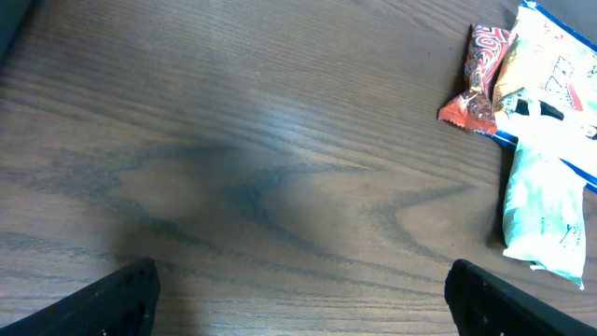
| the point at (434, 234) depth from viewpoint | 24.8 centimetres |
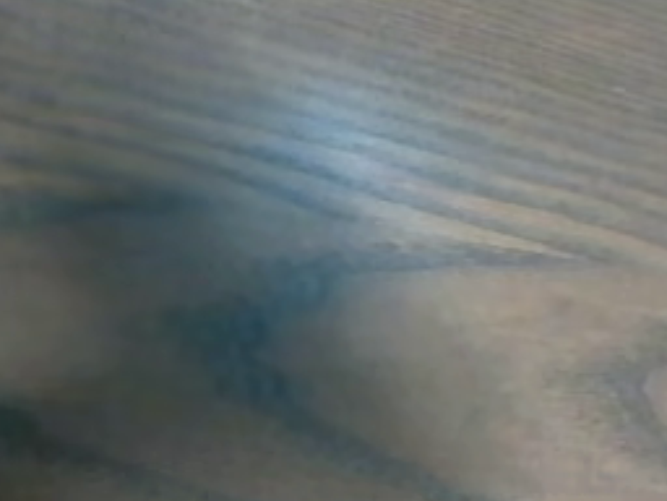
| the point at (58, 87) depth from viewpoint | 21.6 centimetres |
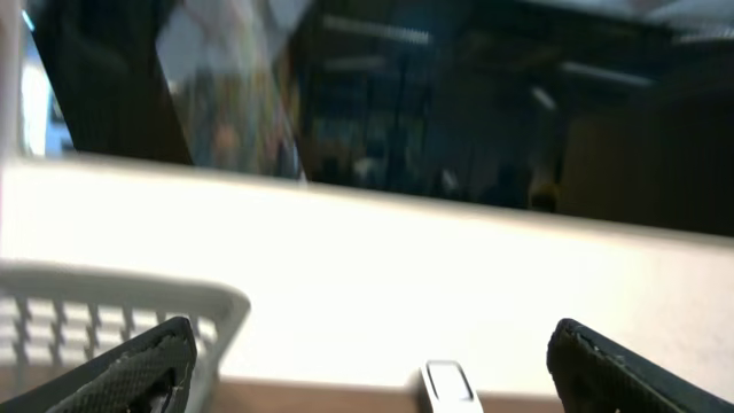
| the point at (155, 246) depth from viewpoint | 67.5 centimetres |
